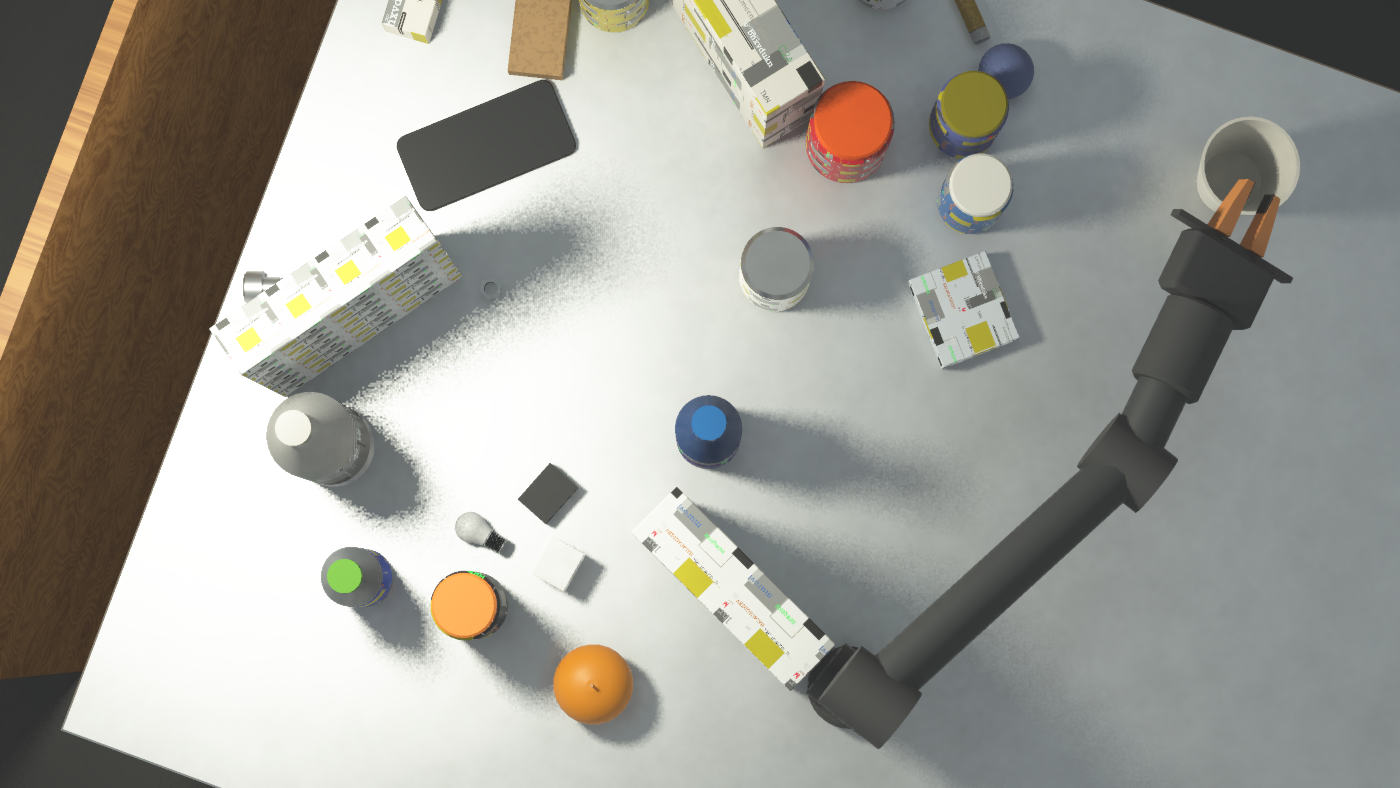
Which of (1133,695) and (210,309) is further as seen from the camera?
(210,309)

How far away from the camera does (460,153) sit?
9.917 ft

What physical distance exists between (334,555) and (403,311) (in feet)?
0.825

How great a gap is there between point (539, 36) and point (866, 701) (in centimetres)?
77.3

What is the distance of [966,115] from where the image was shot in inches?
114.21

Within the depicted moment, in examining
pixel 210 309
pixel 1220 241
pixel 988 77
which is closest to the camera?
pixel 1220 241

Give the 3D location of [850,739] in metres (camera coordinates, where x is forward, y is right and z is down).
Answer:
(2.995, 0.139, 0.320)

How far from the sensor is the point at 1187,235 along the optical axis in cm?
271.1

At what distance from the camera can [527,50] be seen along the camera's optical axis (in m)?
3.013

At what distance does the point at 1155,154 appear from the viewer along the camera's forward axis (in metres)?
3.031

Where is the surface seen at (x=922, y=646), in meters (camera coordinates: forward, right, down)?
(2.609, 0.179, 0.203)

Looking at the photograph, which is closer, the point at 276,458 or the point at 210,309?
the point at 276,458

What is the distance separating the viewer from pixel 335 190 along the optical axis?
3029 millimetres

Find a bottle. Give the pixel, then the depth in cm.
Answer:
[708,431], 278.2 cm

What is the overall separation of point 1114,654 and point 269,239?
0.876 m

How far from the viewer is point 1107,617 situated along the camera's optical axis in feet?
9.850

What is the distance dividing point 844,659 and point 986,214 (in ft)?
1.368

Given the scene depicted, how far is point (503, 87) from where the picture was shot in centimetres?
303.5
